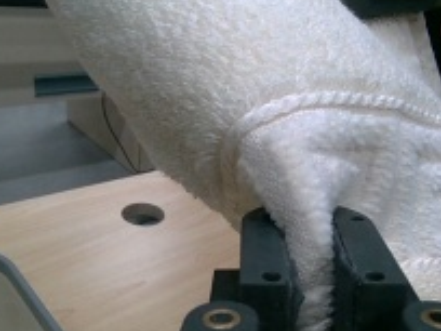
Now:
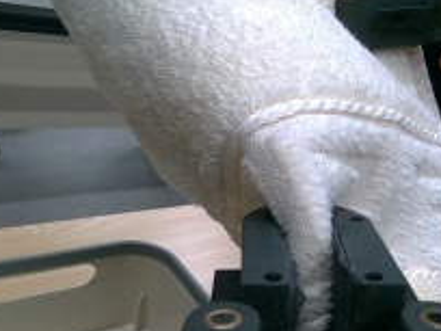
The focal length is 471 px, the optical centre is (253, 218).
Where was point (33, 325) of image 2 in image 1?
out of view
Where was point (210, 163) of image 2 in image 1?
moved
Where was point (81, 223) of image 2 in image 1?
out of view
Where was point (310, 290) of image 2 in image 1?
moved
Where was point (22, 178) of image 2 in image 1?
out of view
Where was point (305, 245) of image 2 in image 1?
moved
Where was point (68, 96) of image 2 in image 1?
out of view
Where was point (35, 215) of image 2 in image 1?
out of view
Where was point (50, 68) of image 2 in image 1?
out of view
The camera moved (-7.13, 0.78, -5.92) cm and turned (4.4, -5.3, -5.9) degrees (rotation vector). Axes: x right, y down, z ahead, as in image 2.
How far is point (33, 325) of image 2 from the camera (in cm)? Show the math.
Same point in image 1: out of view, so can't triangulate
Depth by eye ≈ 36.8 cm
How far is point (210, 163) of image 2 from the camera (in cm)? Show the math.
Same point in image 1: it moved, so can't triangulate
Depth by eye ≈ 12.0 cm
